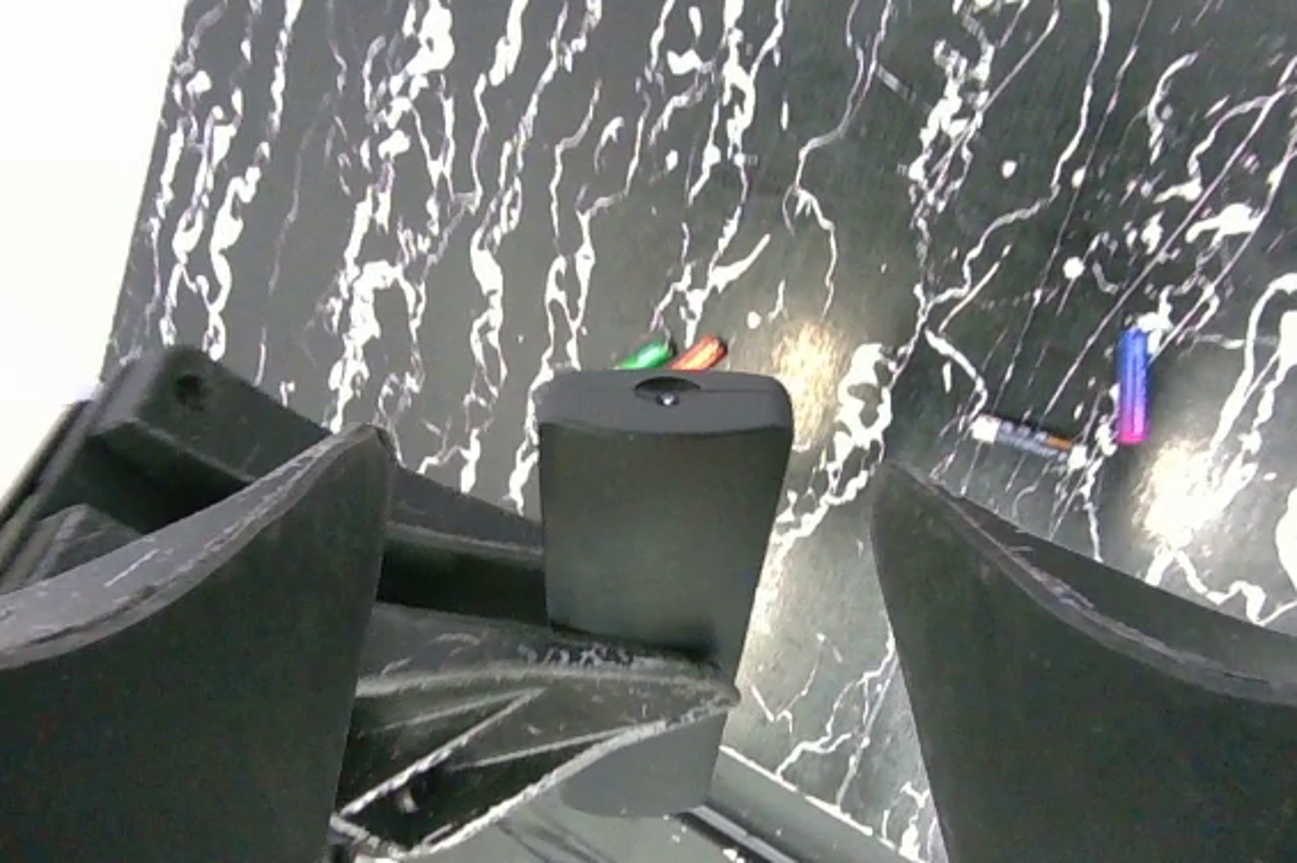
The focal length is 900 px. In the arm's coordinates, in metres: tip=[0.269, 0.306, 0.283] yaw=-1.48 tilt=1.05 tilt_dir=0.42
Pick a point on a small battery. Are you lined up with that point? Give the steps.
Small battery: pixel (1135, 356)
Where the gripper would land if lowered straight down: (625, 494)
Offset right in the image ≈ 0.072 m
Offset up in the image ≈ 0.043 m
Image right, in the arm's axes = (cos(yaw), sin(yaw)) = (cos(-1.48), sin(-1.48)) = (0.091, -0.996)
Image up, in the arm's axes = (-sin(yaw), cos(yaw)) = (0.996, 0.091)
Move = offset right * image right + offset up * image up = 0.072 * (0.091, -0.996) + 0.043 * (0.996, 0.091) = (0.049, -0.068) m
Target = tip + move = (0.269, 0.306) + (0.049, -0.068) = (0.318, 0.238) m
Length of the move = sqrt(0.049^2 + (-0.068)^2) = 0.084 m
Lined up (within 0.02 m)? 0.084 >= 0.02, so no
